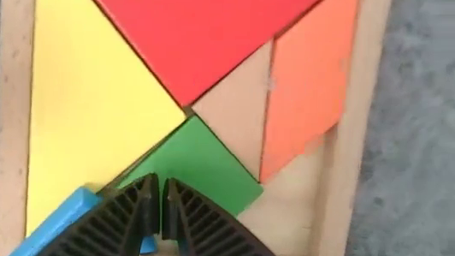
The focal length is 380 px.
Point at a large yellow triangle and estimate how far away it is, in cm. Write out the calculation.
Pixel: (91, 110)
Endpoints: (32, 88), (166, 94)
Span in pixels = sqrt((166 - 32)^2 + (94 - 88)^2) = 134 px
True span: about 4.3 cm
Distance from the camera = focal length * true span / span in pixels = 380 * 4.3 / 134 = 12.2 cm
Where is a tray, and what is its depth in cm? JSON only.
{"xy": [14, 49], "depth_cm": 12.3}
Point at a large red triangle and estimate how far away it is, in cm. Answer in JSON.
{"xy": [198, 15], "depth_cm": 12.6}
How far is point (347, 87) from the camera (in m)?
0.13
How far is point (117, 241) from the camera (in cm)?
9.8
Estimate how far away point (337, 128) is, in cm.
13.6
